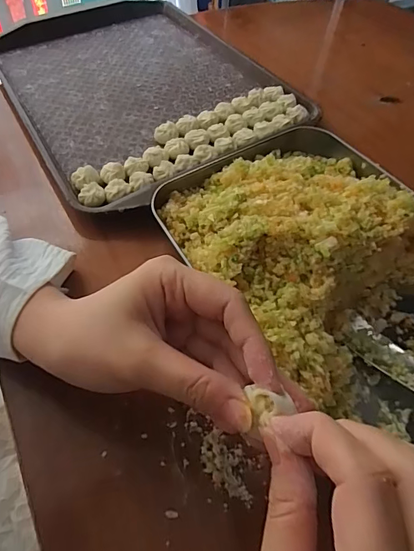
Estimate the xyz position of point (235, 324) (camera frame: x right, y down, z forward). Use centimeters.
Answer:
(1.3, 2.1, 21.9)

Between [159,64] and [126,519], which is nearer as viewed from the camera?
[126,519]

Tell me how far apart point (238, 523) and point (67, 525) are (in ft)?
0.310

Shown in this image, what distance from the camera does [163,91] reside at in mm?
475

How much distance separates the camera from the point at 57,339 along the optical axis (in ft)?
0.756

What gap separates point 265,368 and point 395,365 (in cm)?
13.2

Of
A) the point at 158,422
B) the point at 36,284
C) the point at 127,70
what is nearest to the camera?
the point at 36,284

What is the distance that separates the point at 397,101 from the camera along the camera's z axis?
50.0 cm

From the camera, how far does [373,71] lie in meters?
0.536

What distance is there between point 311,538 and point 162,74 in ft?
1.577

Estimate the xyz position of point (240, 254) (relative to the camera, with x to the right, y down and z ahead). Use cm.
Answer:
(2.2, -1.8, 29.7)

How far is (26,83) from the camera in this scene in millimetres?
471

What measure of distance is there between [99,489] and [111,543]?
0.082ft

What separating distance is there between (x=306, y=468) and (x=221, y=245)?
143 millimetres

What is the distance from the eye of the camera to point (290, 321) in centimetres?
28.2

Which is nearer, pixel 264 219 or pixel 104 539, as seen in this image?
pixel 104 539

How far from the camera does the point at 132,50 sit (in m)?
0.526

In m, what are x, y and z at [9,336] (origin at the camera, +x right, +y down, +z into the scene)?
(-0.120, 0.034, 0.251)

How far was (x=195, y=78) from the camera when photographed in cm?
49.7

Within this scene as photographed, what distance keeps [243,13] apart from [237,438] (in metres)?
0.621

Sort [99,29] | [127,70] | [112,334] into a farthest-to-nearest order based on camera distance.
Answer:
[99,29], [127,70], [112,334]

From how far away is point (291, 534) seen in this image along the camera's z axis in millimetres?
193

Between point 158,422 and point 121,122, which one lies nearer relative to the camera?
point 158,422
